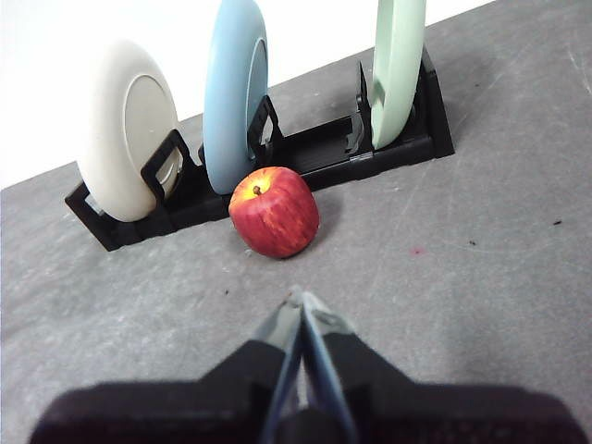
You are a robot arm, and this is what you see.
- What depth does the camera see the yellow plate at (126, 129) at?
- Maybe 39.9 cm.
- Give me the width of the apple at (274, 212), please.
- I'd estimate 6.6 cm.
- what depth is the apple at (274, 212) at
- Somewhere near 31.4 cm.
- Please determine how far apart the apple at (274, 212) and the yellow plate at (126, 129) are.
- The distance is about 18.8 cm.
